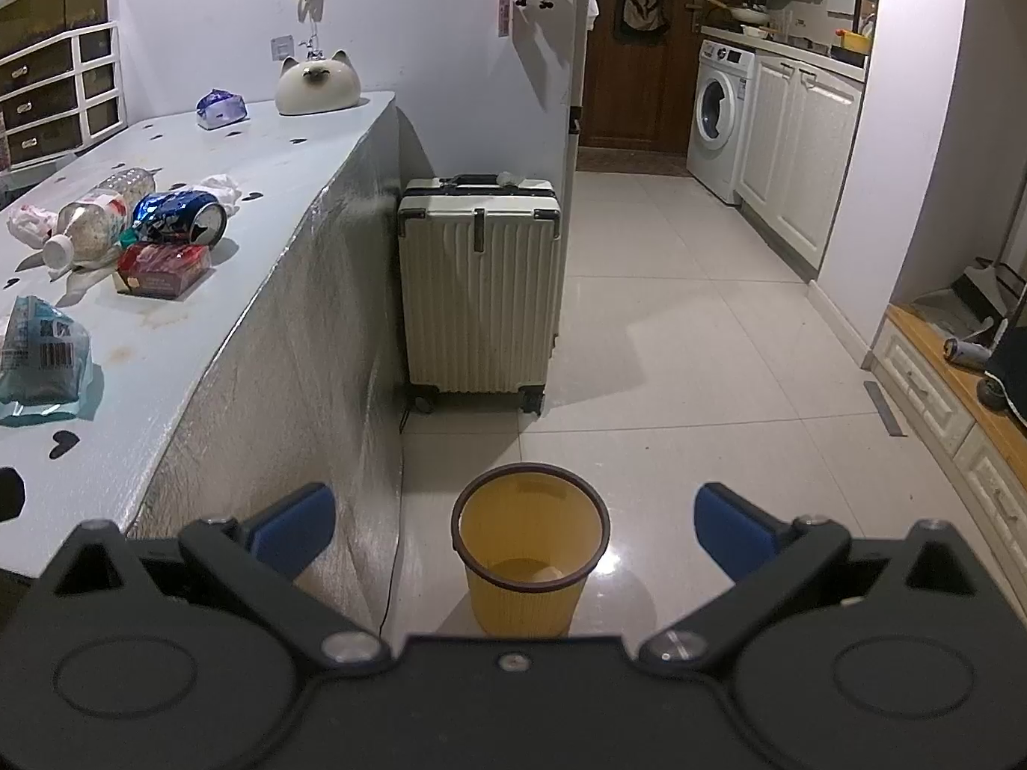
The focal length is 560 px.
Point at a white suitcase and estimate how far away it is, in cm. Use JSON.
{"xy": [482, 288], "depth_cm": 121.7}
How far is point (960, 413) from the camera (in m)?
1.166
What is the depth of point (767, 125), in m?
2.232
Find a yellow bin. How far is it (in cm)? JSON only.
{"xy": [530, 549], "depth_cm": 104.8}
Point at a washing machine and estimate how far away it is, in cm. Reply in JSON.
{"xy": [721, 119], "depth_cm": 262.0}
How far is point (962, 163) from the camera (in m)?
1.189
